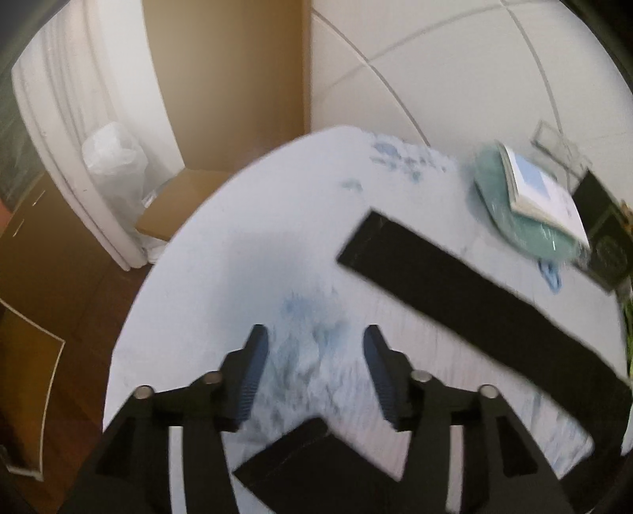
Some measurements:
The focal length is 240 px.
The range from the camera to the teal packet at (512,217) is 10.6 inches.
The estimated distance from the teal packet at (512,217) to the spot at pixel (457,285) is 6.1 inches.
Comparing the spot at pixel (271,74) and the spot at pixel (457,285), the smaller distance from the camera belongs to the spot at pixel (457,285).
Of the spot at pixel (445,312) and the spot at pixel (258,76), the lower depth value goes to the spot at pixel (445,312).
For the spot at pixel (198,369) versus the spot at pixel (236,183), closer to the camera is the spot at pixel (198,369).
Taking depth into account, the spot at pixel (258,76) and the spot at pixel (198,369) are 22.0 inches apart.
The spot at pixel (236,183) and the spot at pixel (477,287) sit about 15.0 inches from each other.
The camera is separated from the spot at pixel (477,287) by 10.4 inches.
